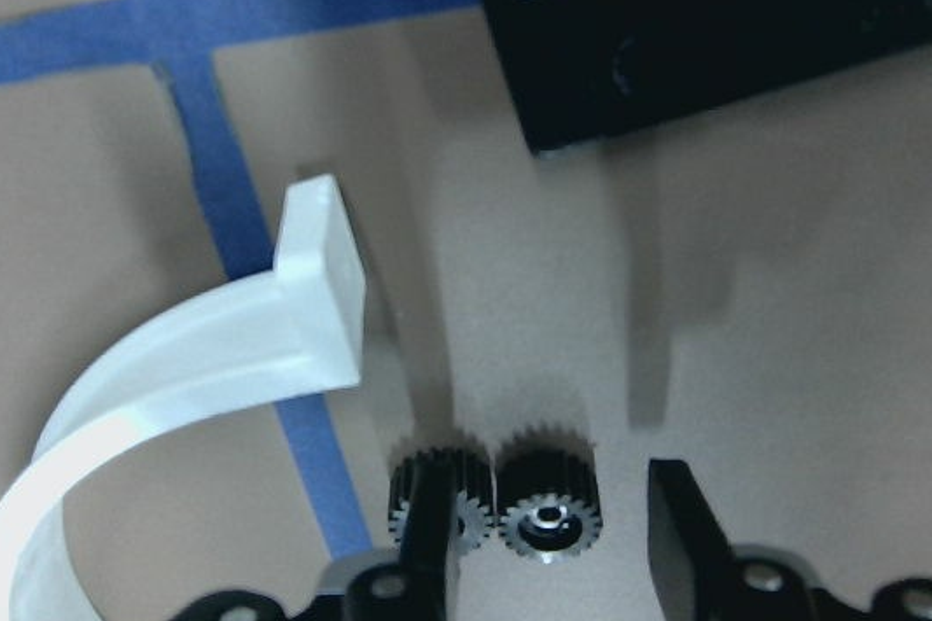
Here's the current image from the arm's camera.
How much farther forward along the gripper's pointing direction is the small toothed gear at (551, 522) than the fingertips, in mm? around 7 mm
